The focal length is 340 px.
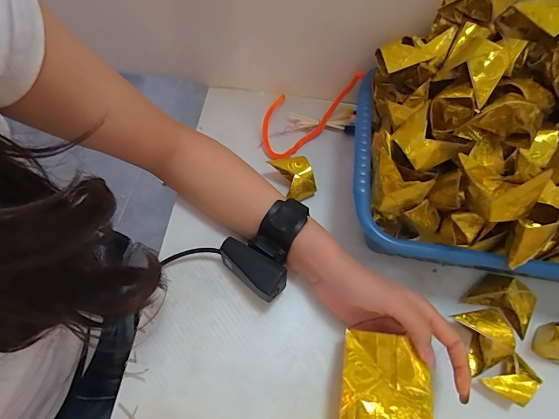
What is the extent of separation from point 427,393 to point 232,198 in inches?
9.40

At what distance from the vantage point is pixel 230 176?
13.51 inches

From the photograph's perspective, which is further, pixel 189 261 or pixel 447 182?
pixel 189 261

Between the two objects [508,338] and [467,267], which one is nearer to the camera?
[508,338]

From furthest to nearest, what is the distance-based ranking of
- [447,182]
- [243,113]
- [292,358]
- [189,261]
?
[243,113], [189,261], [292,358], [447,182]

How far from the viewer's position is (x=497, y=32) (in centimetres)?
31.2

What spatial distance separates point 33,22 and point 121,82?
89 millimetres

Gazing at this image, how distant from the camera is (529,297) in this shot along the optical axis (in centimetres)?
33.0

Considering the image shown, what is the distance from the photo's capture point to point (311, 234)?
0.32 m

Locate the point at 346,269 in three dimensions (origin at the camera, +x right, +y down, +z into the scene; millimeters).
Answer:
(58, 52, 295)

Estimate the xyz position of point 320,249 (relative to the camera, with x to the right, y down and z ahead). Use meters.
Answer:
(0.038, 0.037, 0.308)

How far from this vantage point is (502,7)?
28.8cm

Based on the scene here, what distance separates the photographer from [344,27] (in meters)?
0.36

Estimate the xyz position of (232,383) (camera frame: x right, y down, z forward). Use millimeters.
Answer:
(-43, 160, 312)

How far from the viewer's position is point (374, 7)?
317mm

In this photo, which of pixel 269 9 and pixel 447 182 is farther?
pixel 269 9

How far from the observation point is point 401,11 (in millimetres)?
321

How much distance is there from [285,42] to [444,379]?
41.4cm

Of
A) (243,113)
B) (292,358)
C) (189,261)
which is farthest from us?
(243,113)

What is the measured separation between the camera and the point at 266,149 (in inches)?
16.90

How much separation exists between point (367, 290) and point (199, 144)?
0.22 m

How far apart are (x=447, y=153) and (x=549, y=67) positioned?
0.11 meters

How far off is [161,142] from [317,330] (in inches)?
9.39
